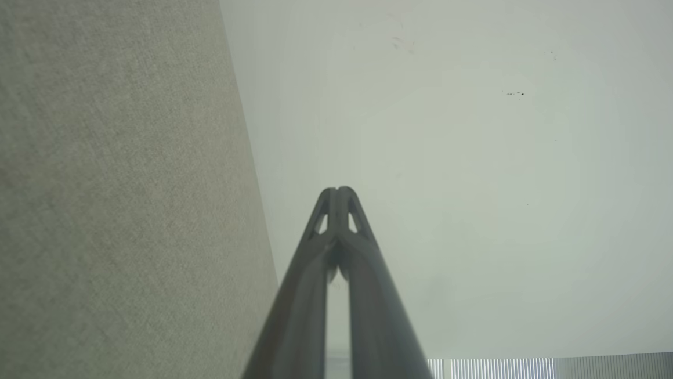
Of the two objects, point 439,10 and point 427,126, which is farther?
point 427,126

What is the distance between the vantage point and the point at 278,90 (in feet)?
1.850

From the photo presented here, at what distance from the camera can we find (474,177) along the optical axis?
68.4cm

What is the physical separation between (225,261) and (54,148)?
8.46 inches

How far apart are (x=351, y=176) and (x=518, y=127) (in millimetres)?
387

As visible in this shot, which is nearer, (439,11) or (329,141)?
(439,11)

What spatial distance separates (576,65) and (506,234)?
467 mm

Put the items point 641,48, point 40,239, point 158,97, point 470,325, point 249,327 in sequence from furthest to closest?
point 470,325 → point 641,48 → point 249,327 → point 158,97 → point 40,239

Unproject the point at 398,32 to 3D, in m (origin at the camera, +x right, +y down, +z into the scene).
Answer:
(0.111, -0.285, 0.498)

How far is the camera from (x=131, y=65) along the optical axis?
0.592ft

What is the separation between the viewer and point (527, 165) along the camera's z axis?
658 millimetres

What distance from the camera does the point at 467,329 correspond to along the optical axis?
946mm

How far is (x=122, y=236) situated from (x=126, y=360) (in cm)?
8.2

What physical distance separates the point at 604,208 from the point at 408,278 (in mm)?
582

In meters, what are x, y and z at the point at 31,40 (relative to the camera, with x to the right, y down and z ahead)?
(-0.138, -0.067, 0.121)

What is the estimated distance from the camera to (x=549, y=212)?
743 millimetres

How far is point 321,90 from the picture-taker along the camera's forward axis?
56.3 centimetres

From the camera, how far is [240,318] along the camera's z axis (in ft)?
1.222

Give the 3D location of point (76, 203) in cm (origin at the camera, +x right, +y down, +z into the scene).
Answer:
(-13.6, 0.7, 14.8)

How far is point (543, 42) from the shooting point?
49.3cm

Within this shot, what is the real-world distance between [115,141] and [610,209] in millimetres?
1046

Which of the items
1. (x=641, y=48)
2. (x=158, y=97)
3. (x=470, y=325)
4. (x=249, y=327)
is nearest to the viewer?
(x=158, y=97)

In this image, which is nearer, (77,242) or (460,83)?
(77,242)
